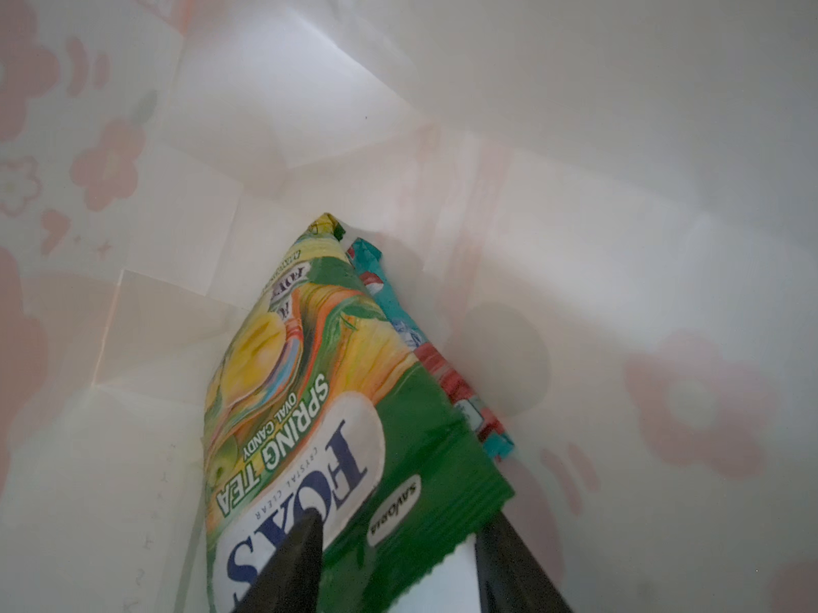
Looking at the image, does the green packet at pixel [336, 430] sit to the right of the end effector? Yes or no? No.
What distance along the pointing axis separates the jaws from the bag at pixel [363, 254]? 130 mm in the pointing direction.
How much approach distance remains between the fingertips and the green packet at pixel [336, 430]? I'd say 27 mm.
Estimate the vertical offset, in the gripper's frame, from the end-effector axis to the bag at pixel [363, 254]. Move the gripper 36 mm up.
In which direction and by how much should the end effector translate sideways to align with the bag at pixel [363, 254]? From here, 18 mm to the left.
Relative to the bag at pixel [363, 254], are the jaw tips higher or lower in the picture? The jaw tips are lower in the picture.
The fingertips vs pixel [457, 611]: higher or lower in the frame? In the frame, the fingertips appear higher than pixel [457, 611].
